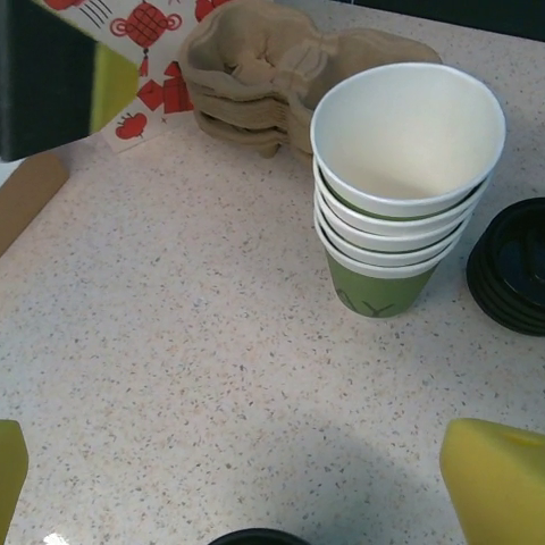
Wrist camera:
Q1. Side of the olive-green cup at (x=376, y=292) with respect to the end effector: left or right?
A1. right

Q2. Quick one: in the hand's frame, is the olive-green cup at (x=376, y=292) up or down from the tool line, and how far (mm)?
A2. 65 mm down

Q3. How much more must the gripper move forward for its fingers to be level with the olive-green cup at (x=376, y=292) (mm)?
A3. 188 mm

